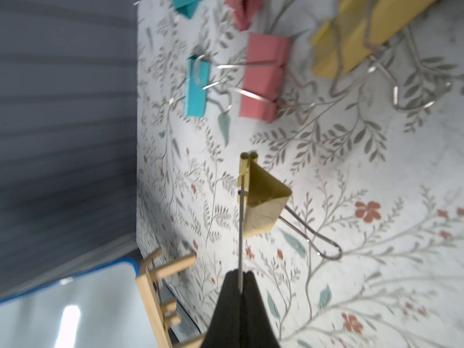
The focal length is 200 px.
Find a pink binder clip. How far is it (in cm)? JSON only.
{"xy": [268, 48], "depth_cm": 12.2}
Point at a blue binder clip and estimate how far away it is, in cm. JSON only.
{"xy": [187, 12], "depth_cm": 17.4}
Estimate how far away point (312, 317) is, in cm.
17.7
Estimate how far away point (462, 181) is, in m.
0.086
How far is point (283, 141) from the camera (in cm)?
14.8
